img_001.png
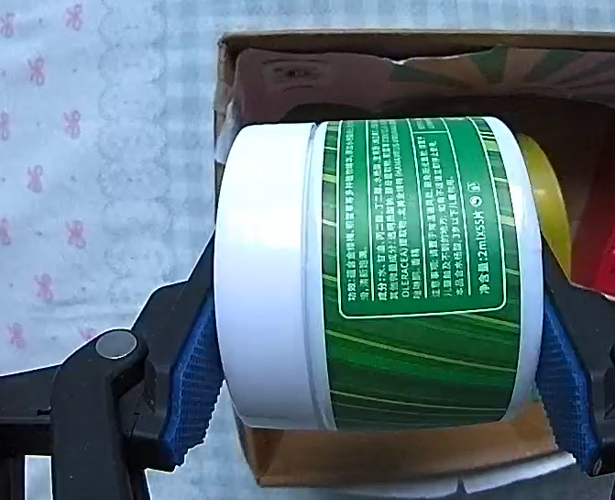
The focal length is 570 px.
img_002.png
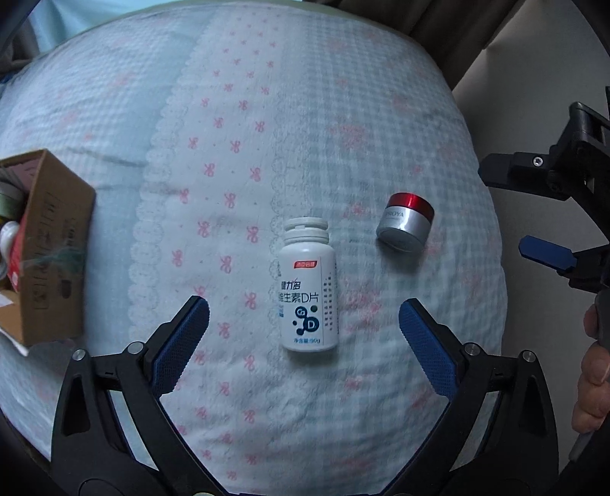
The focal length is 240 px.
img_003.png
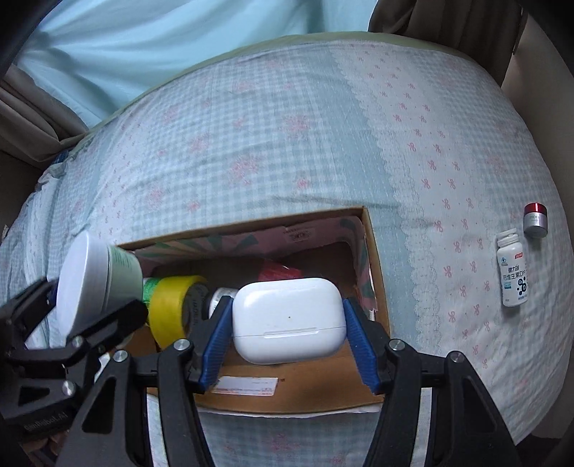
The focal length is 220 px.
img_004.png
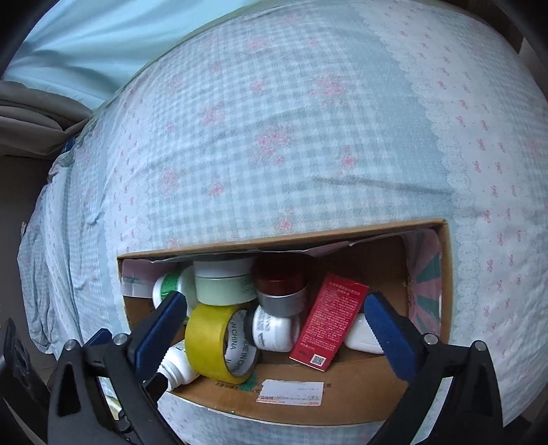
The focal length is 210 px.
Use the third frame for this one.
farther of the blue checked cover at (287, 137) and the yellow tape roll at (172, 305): the blue checked cover
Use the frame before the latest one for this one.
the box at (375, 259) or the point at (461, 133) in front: the box at (375, 259)
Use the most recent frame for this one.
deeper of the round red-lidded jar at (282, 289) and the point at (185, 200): the point at (185, 200)
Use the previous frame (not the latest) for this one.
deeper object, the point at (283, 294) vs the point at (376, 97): the point at (376, 97)
